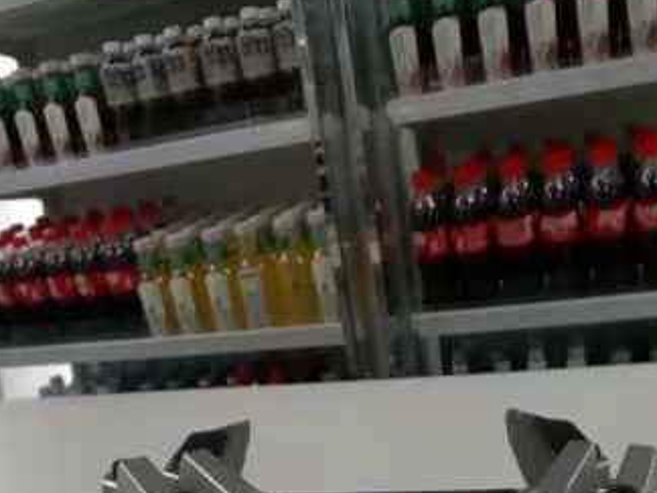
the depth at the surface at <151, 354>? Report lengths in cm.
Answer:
roughly 129.9 centimetres
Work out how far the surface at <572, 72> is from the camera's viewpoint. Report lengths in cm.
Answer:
roughly 100.0 centimetres
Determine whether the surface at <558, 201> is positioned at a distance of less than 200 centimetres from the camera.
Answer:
yes
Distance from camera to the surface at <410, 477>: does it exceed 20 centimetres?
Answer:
yes
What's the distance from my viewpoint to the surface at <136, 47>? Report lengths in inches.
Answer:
roughly 49.9 inches
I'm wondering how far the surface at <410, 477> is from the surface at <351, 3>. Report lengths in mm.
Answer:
roughly 792 millimetres
